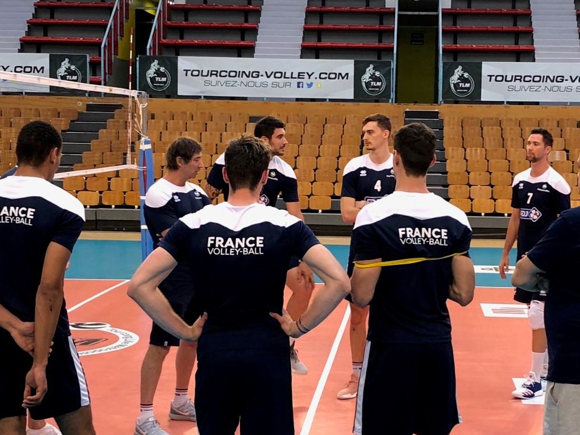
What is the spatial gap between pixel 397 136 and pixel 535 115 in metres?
16.8

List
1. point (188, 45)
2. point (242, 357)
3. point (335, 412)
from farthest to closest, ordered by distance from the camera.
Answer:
point (188, 45) → point (335, 412) → point (242, 357)

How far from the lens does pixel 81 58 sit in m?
19.5

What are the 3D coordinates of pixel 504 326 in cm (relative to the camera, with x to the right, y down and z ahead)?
(227, 115, 959)

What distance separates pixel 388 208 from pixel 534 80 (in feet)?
55.2

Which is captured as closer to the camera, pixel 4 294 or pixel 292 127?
pixel 4 294

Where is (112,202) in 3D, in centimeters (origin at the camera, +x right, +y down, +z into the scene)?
(-329, -27, 1769)

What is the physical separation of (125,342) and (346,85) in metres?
12.0

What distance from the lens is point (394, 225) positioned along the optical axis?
3.67 m

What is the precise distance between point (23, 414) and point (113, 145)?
15570mm

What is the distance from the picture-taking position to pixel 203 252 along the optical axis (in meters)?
3.58

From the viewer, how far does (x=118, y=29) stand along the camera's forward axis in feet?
79.7

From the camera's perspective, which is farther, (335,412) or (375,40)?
(375,40)

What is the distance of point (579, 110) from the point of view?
64.0ft

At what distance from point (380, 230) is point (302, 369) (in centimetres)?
359

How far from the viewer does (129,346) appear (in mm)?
8600

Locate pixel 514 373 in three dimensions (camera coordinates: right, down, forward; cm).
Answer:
(189, 132, 765)

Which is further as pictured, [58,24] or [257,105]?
[58,24]

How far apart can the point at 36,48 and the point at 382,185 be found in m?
19.5

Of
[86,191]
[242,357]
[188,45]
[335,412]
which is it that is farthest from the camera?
[188,45]

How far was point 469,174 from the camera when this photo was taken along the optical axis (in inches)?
700

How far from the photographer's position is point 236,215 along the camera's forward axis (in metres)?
3.60

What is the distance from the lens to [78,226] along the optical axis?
3931 millimetres
